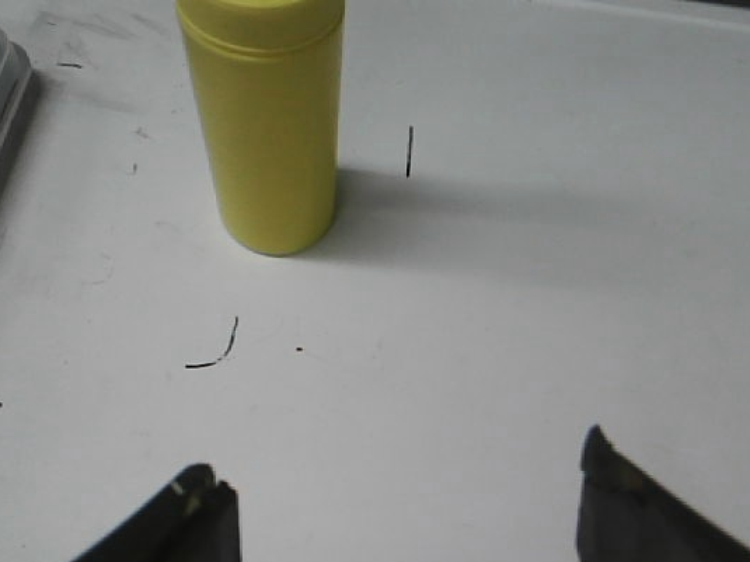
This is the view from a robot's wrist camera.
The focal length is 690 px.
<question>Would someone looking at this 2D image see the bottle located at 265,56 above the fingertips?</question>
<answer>Yes.</answer>
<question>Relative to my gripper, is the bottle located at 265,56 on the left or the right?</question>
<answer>Left, I think.</answer>
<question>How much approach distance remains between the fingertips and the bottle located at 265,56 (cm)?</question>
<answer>Around 17.2 centimetres forward.</answer>
